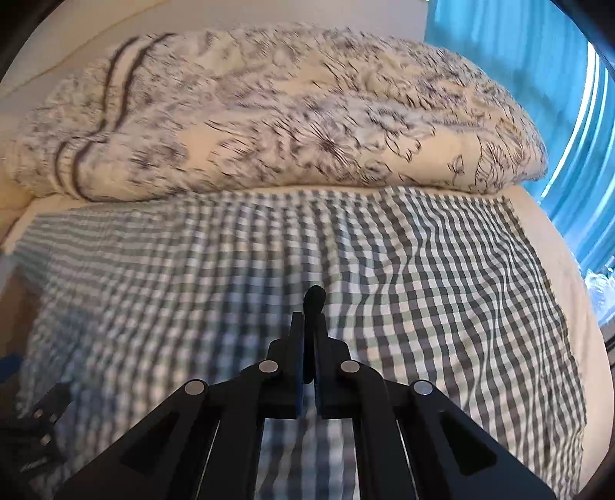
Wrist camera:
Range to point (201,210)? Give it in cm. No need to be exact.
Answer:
28 centimetres.
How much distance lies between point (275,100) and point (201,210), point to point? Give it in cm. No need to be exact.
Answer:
22 centimetres.
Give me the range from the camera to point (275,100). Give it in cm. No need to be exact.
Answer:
32 centimetres.
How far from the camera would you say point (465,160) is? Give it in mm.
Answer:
279 millimetres.
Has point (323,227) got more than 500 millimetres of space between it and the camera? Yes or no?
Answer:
No.
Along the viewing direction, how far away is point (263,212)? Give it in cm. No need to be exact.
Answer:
28 centimetres.
